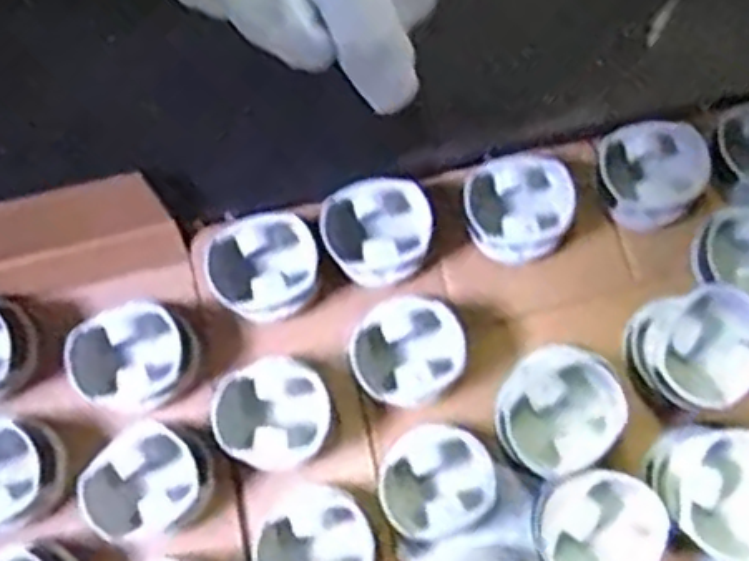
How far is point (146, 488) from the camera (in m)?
0.63
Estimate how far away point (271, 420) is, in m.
0.65
